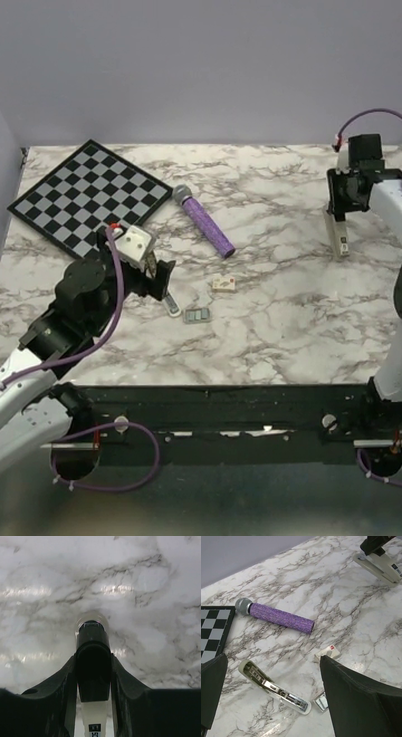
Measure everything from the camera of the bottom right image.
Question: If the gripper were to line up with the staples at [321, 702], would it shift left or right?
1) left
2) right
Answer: 2

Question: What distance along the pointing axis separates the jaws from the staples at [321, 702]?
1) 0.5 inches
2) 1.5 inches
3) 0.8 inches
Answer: 2

